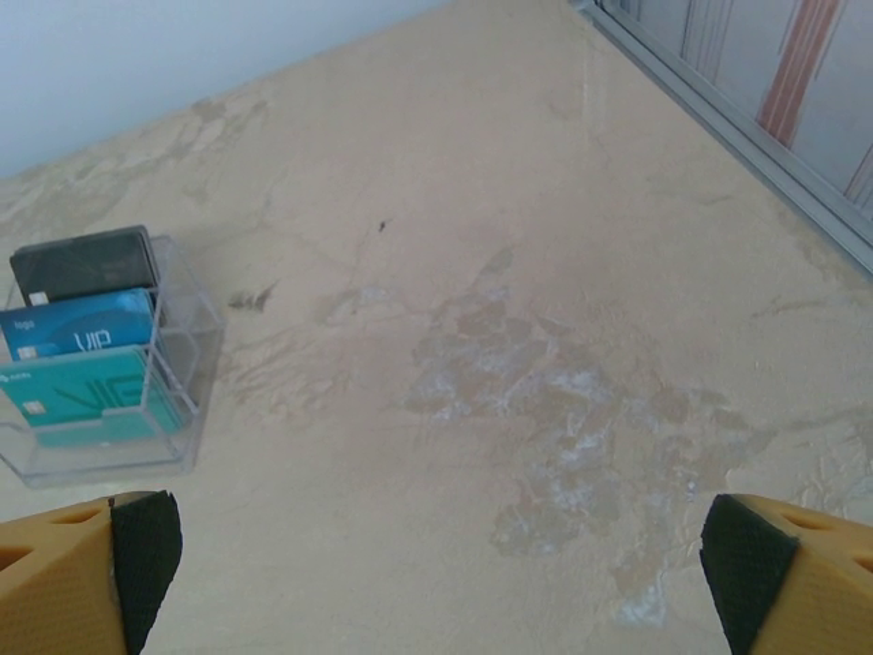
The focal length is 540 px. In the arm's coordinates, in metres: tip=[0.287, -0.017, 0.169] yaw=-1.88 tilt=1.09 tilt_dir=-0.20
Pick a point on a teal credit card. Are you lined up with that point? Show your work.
Teal credit card: at (62, 392)
Going straight down, the gripper lands at: (518, 621)
Offset right in the picture ≈ -0.232 m
Offset up in the picture ≈ 0.108 m
Picture right, in the arm's axes = (cos(yaw), sin(yaw)) = (cos(-1.88), sin(-1.88)) = (-0.304, -0.953)
Picture up, in the arm's axes = (-sin(yaw), cos(yaw)) = (0.953, -0.304)
Move = offset right * picture right + offset up * picture up = -0.232 * (-0.304, -0.953) + 0.108 * (0.953, -0.304) = (0.173, 0.188) m
Goal = tip + move = (0.287, -0.017) + (0.173, 0.188) = (0.460, 0.171) m
Distance to move = sqrt(0.173^2 + 0.188^2) = 0.255 m
Lined up (within 0.02 m)? 0.255 >= 0.02, so no
